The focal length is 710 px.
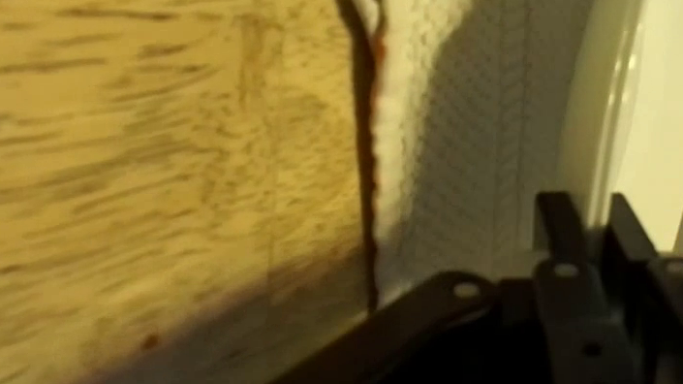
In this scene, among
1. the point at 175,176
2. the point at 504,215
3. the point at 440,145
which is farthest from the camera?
the point at 504,215

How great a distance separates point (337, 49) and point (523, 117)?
89mm

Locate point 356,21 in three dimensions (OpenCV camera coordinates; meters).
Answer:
(0.003, -0.036, 0.148)

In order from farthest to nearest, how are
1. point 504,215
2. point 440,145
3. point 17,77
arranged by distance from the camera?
point 504,215
point 440,145
point 17,77

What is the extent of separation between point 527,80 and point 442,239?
0.058 meters

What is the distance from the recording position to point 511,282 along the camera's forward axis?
0.128m

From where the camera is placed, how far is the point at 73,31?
0.334 ft

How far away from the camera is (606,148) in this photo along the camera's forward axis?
14.7 centimetres

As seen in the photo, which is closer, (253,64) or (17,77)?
(17,77)

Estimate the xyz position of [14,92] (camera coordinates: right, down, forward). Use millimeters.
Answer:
(-41, -13, 98)

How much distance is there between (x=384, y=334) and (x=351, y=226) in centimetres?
5.8

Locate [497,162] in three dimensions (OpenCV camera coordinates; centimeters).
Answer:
(4.6, -0.9, 20.5)

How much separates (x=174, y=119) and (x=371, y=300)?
8.0 centimetres

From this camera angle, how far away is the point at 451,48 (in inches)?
6.78

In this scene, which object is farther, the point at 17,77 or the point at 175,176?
the point at 175,176

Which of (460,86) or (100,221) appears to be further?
(460,86)

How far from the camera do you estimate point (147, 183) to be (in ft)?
0.388

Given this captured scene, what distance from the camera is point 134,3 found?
0.353 ft

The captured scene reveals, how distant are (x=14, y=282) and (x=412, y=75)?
9.1cm

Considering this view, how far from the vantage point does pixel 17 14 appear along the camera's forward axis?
0.096m

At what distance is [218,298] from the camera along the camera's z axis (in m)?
0.137

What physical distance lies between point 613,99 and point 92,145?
0.102m

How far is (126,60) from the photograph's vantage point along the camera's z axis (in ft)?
0.358
